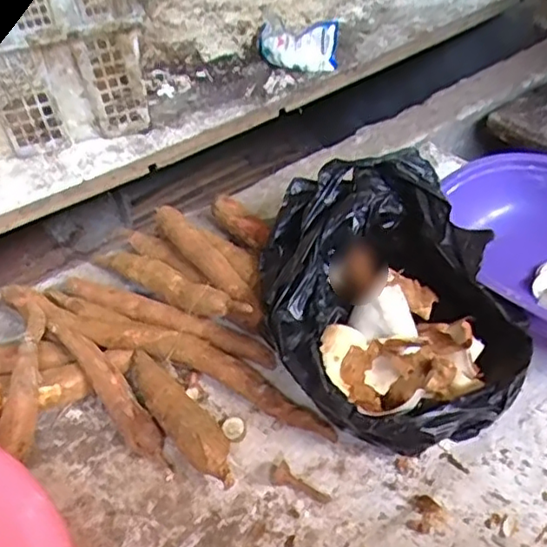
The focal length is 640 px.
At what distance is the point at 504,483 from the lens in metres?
0.504

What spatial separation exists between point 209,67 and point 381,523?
0.760 metres

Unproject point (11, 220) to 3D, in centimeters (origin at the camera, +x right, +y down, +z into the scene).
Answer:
(-32.3, -6.6, 79.2)

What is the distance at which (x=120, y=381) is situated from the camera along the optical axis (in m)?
0.587

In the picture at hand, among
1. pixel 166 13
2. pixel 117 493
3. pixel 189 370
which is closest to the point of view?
pixel 117 493

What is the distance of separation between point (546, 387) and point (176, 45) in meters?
0.826

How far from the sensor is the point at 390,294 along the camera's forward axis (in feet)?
1.889

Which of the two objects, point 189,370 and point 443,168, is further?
point 443,168

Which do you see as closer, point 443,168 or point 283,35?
point 443,168

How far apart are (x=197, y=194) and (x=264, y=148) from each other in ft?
0.948

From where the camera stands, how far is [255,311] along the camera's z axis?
612 millimetres

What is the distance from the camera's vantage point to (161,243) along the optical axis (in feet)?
2.358

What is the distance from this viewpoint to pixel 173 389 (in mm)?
571

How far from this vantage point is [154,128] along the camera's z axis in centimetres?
89.7

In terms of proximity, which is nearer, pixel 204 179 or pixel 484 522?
pixel 484 522

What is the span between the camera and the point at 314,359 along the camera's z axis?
54.0 centimetres

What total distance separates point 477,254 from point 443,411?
16.6 centimetres

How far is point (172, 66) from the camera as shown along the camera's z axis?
3.387ft

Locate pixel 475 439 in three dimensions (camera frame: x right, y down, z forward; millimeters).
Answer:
(169, 139, 535)

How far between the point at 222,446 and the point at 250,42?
746 mm

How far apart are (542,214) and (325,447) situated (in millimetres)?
350

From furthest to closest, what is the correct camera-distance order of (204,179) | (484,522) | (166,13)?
(204,179) → (166,13) → (484,522)

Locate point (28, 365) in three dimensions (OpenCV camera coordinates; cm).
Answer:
(-22.1, 8.3, 57.7)
